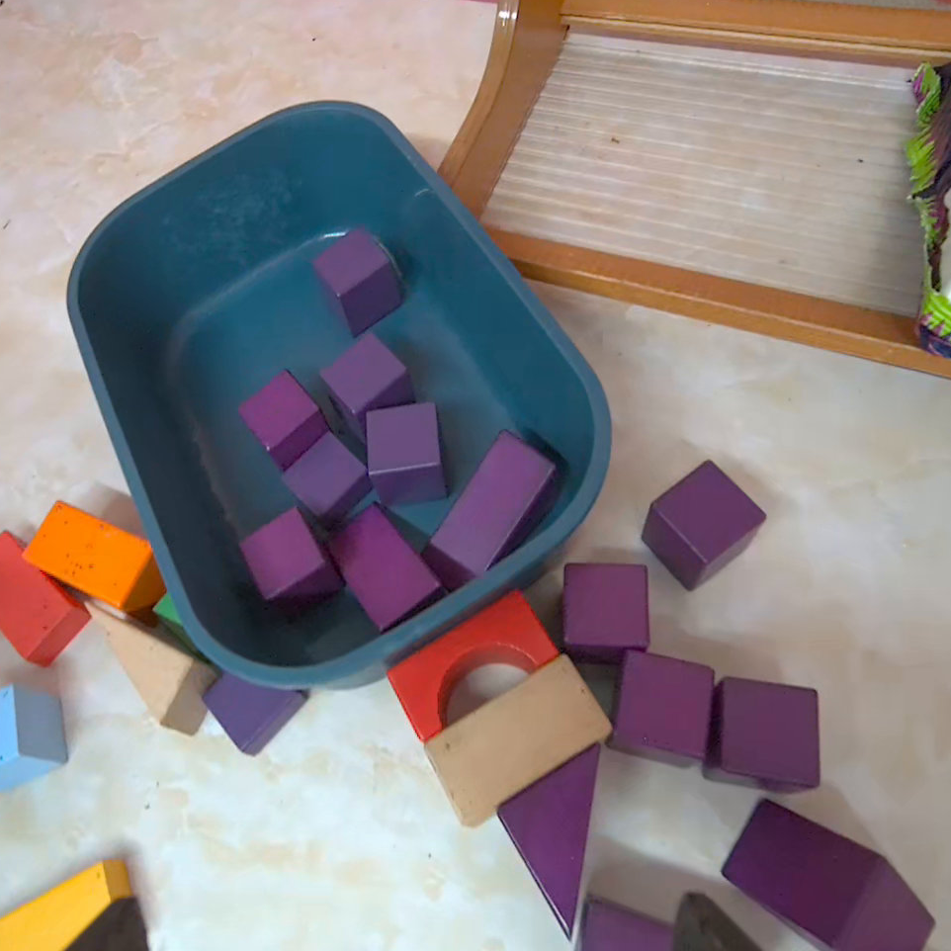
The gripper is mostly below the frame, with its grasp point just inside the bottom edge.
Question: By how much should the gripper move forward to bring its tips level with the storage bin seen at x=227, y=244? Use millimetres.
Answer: 315

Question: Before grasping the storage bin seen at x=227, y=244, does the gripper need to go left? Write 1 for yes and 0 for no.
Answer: 1

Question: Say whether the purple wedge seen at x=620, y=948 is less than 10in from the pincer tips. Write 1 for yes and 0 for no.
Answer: 1

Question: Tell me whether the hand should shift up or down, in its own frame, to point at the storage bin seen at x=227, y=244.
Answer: up

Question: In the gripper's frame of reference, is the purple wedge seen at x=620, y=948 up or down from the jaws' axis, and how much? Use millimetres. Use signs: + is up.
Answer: -100

